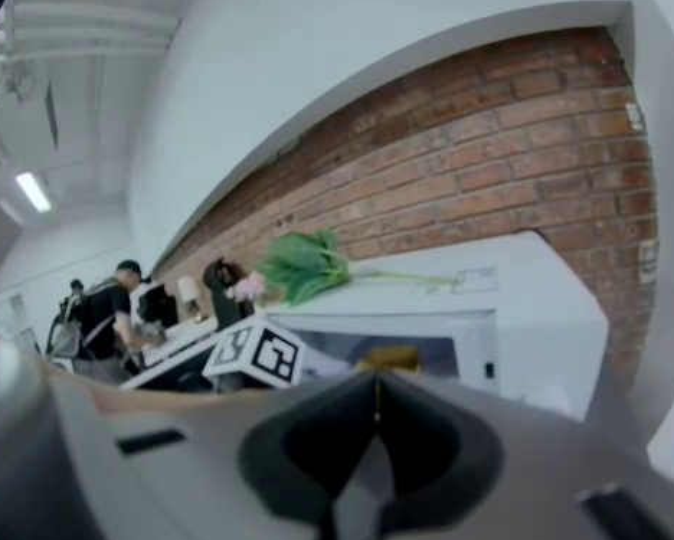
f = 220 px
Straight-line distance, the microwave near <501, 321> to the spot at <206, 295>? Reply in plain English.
192.4 cm or so.

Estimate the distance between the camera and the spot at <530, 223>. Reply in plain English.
35.2 cm.

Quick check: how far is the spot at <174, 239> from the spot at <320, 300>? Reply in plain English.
Best guess: 170.0 cm.

